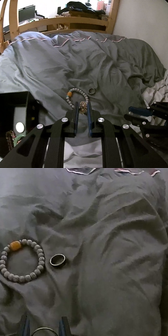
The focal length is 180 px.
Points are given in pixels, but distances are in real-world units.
point-to-point distance point [167, 217]–point [151, 275] - 17.6 cm
point [167, 217] depth (from camera) - 30.7 cm
depth reading for point [89, 286] - 19.5 cm
point [31, 255]/point [117, 250] farther from lens - Point [31, 255]
point [59, 281] z distance from camera - 21.8 cm
viewer distance to point [151, 275] - 17.9 cm
point [89, 286] to point [154, 263] straight line - 7.6 cm
dist point [117, 250] to point [31, 255] - 12.1 cm
